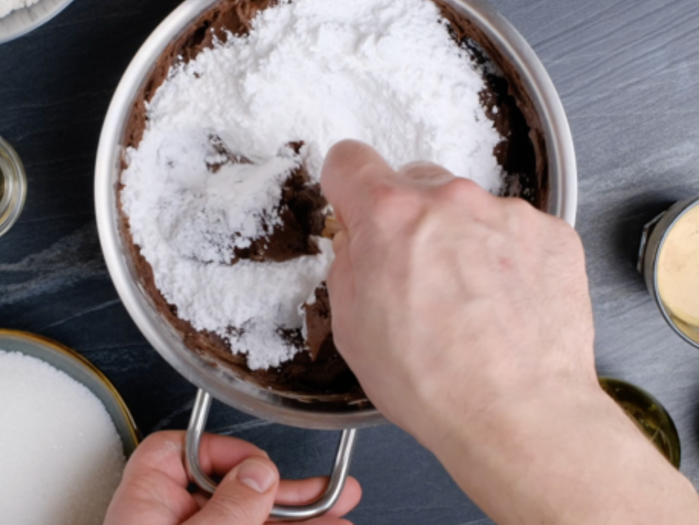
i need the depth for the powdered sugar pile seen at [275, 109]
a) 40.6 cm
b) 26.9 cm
a)
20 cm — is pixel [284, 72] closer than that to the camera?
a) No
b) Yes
a)
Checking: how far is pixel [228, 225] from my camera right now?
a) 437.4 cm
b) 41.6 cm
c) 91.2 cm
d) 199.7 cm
b)
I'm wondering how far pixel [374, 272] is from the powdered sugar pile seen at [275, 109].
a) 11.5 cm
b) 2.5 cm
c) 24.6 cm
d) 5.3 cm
a)
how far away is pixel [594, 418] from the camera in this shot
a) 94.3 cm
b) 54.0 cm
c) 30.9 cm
c)
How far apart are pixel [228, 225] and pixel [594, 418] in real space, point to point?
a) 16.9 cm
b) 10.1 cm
a)
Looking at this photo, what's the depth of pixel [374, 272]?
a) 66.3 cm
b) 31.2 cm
b)
